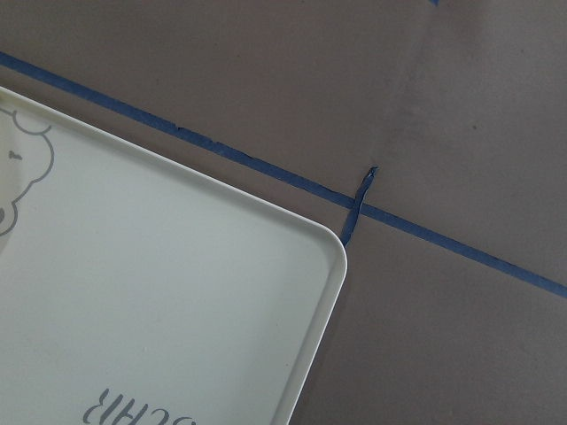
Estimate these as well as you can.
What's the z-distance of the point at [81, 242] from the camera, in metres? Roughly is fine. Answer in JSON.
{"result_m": 0.32}
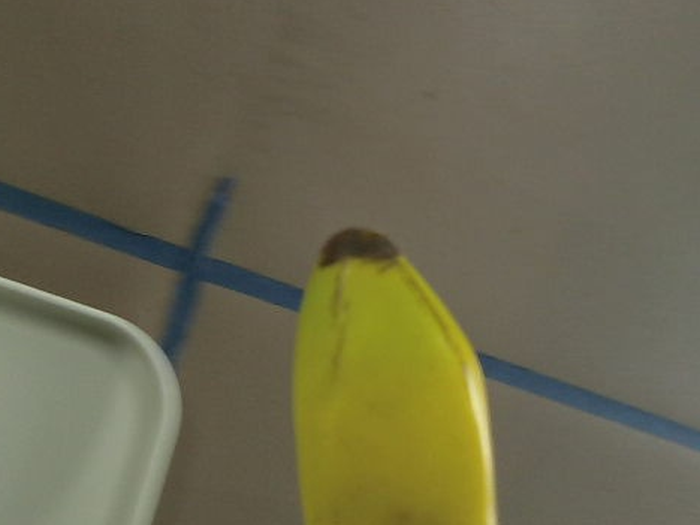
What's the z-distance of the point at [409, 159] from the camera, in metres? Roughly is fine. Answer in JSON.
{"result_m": 0.31}
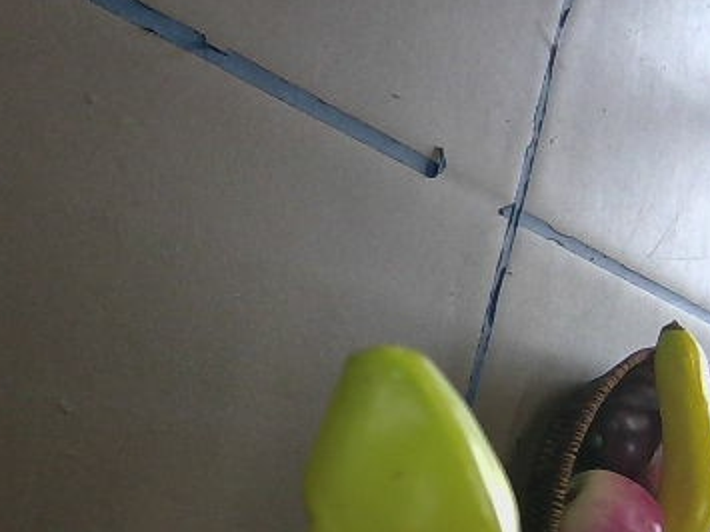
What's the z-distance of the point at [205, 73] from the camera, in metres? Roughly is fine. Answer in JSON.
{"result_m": 0.41}
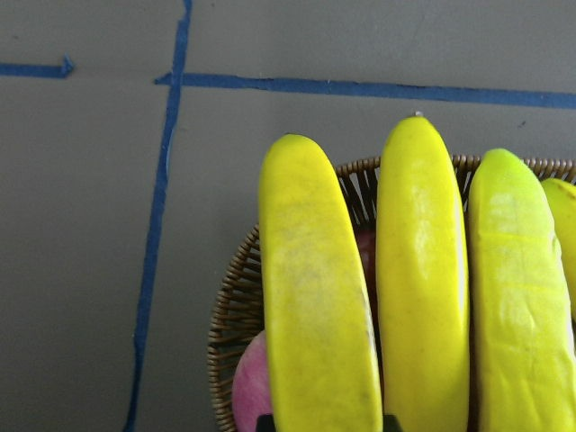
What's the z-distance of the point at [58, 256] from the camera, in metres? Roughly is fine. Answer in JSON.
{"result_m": 0.31}
